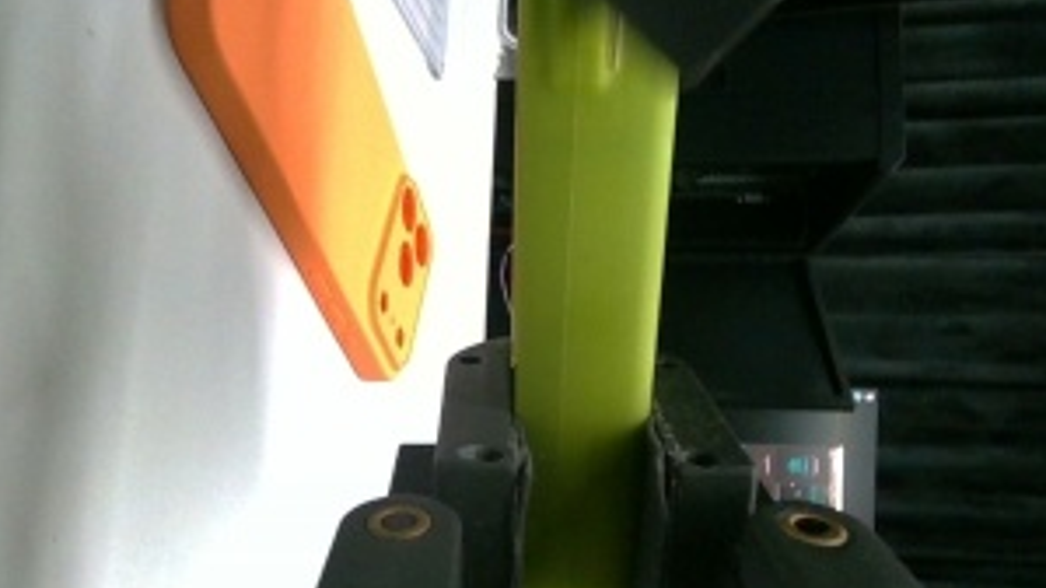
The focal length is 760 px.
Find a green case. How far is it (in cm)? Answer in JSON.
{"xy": [596, 82], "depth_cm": 7.1}
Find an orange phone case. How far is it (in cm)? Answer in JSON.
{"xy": [260, 22], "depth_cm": 18.0}
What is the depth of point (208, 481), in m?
0.18
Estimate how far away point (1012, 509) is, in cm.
188.9
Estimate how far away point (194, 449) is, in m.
0.17
